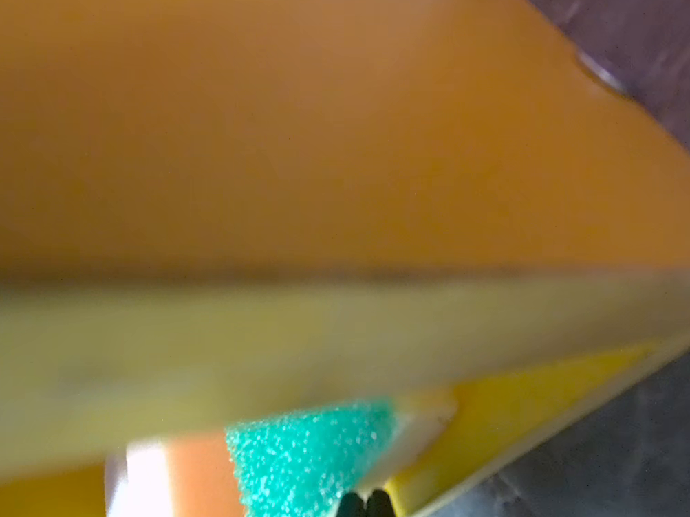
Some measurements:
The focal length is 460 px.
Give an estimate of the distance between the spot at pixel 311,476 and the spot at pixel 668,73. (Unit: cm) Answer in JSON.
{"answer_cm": 9.3}
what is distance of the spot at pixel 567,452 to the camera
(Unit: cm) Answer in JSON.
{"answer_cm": 8.2}
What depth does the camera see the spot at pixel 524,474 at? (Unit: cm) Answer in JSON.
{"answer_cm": 9.0}
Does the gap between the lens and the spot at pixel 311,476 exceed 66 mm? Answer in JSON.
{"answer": true}
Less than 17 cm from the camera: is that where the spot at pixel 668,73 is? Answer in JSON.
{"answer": true}
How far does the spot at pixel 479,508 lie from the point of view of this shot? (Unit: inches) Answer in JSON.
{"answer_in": 3.9}
